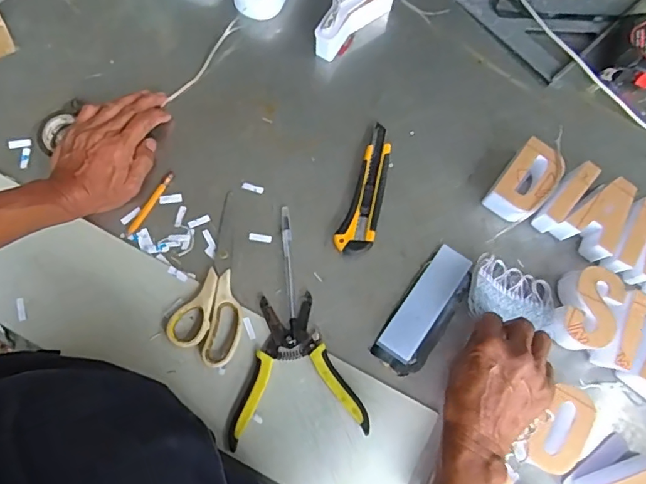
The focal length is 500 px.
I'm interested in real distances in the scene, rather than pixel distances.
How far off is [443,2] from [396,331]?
0.42 metres

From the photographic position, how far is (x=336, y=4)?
58.8 cm

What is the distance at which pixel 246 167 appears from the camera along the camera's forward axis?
59.0cm

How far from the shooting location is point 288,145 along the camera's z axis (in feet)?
1.96

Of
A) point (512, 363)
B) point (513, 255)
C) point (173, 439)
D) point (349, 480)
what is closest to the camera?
point (173, 439)

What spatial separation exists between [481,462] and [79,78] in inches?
23.48

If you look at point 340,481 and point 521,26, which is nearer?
point 340,481

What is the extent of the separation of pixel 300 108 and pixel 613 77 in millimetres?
384

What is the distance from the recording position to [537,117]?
614 mm

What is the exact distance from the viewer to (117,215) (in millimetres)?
572

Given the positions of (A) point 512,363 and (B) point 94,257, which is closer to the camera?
(A) point 512,363

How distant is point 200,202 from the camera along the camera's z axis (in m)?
0.58

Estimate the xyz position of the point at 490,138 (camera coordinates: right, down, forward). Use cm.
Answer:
(20.2, -12.5, 60.5)

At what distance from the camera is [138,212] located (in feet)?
1.88

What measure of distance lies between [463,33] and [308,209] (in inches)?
11.98

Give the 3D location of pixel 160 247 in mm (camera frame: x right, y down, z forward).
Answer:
(-183, 7, 566)

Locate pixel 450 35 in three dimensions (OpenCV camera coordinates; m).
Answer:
(0.161, -0.261, 0.635)

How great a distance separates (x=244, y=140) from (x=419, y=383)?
344 mm

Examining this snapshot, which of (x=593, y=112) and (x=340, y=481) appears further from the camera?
(x=593, y=112)

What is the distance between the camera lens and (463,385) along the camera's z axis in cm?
42.0

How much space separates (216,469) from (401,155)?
1.289 feet

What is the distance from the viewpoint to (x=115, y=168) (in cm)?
54.1

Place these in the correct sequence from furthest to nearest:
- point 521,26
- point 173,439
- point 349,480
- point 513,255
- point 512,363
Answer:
point 521,26 → point 513,255 → point 349,480 → point 512,363 → point 173,439
